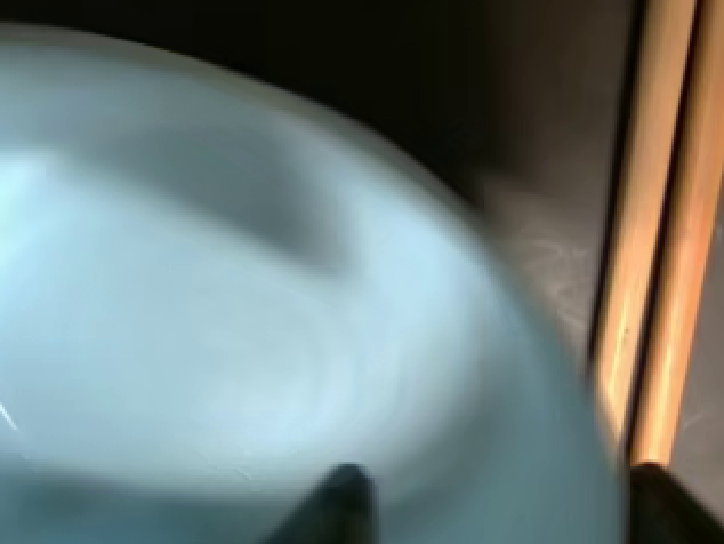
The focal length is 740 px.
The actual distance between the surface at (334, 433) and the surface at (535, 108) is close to 64 millimeters.
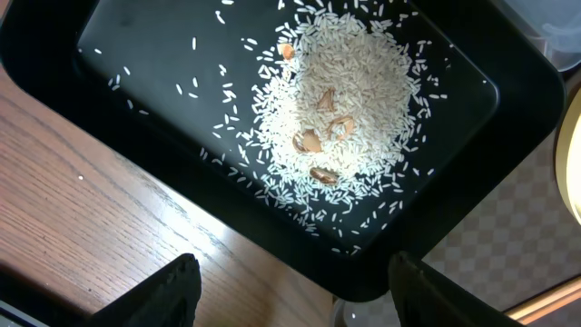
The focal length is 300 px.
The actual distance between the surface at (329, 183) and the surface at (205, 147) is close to 92 millimeters.
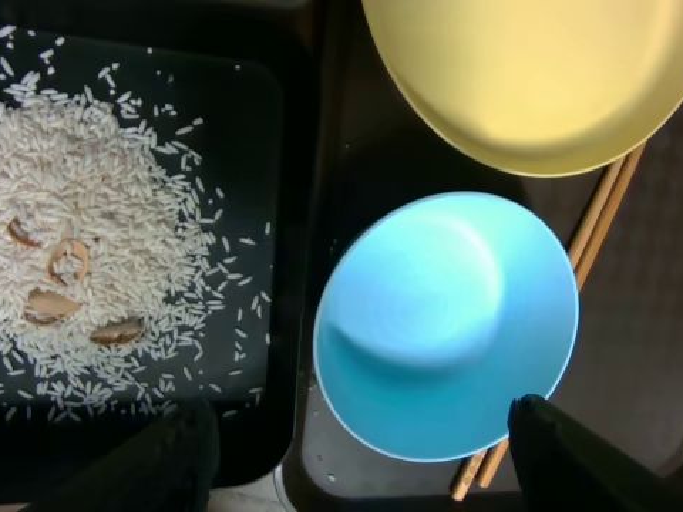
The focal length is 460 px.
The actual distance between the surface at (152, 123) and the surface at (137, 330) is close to 91 millimeters.
